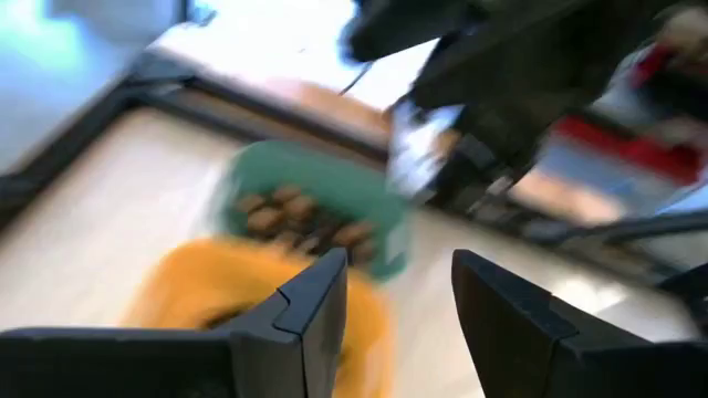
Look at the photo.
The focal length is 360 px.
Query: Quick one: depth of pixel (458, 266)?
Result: Approximately 9.3 centimeters.
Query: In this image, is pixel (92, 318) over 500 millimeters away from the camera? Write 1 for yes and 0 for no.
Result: 0
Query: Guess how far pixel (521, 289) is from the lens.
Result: Approximately 7.7 centimeters.
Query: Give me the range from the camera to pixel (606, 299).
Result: Approximately 45.2 centimeters.
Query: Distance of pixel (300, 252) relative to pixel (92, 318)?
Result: Approximately 14.9 centimeters.
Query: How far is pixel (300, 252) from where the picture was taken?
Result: Approximately 30.6 centimeters.
